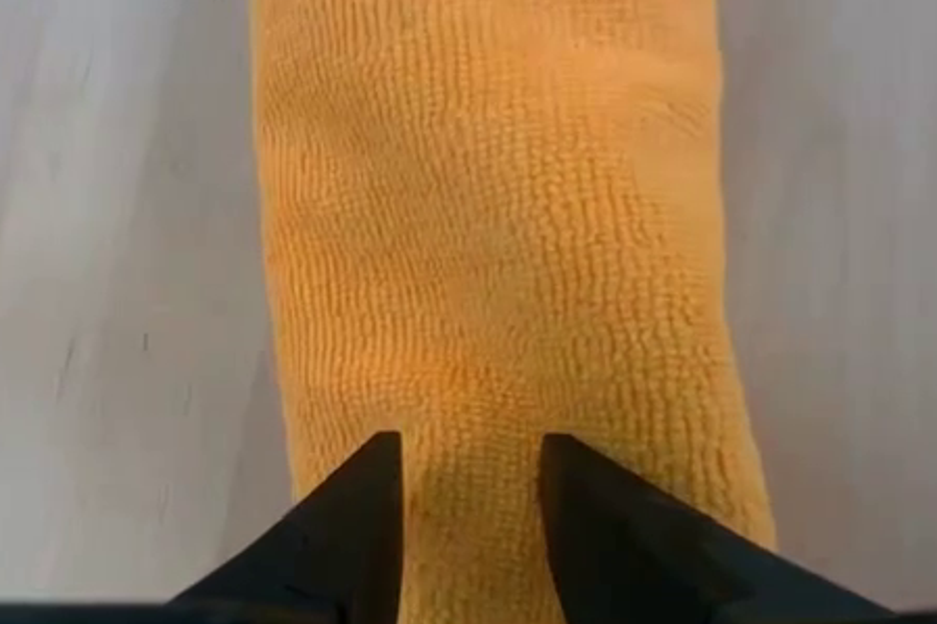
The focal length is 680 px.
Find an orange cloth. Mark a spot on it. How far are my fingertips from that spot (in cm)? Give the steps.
Where the fingertips would meet: pixel (460, 475), depth ~ 10.9 cm
Orange cloth: pixel (489, 111), depth ~ 11.5 cm
Forward = object depth - fingertip depth = 11.5 - 10.9 = 0.6 cm
Right of the fingertips ~ 0.5 cm
Down from the fingertips ~ -6.1 cm
Total distance = sqrt(forward**2 + right**2 + down**2) = sqrt(0.6**2 + 0.5**2 + (-6.1)**2) = 6.1 cm
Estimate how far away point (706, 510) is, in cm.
9.9
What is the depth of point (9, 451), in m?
0.176
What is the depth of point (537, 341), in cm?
11.1
